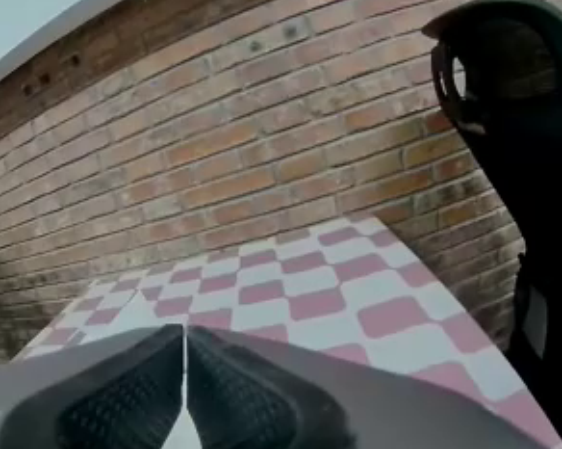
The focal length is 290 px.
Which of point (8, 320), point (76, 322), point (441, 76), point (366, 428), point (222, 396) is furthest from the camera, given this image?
point (8, 320)

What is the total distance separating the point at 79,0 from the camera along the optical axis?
1.310 feet

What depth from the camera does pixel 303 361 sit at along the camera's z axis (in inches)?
3.26

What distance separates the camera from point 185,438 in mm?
269

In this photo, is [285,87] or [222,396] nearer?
[222,396]

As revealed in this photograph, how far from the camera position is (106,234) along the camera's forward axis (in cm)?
72.1

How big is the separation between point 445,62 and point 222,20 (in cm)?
46.3

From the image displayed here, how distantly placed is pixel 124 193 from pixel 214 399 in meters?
0.725

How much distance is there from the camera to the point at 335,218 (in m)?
0.734

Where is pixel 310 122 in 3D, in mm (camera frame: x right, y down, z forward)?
(74, -227, 653)

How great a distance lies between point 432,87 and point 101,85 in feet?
2.654

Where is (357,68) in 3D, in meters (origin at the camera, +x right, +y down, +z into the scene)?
(0.186, -0.338, 0.618)

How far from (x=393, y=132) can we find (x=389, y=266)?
0.334 metres

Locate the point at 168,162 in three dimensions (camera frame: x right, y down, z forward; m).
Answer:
(-0.270, -0.149, 0.663)

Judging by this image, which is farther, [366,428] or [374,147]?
[374,147]

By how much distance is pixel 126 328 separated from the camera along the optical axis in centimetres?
50.2

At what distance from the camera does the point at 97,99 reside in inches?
23.30

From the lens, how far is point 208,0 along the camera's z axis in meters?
0.537

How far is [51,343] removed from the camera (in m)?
0.475

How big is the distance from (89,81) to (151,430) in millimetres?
791

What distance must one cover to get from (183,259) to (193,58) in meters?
0.513

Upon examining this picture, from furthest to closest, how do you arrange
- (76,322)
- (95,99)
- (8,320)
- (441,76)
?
(8,320) → (95,99) → (76,322) → (441,76)

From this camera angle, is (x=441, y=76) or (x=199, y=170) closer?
(x=441, y=76)
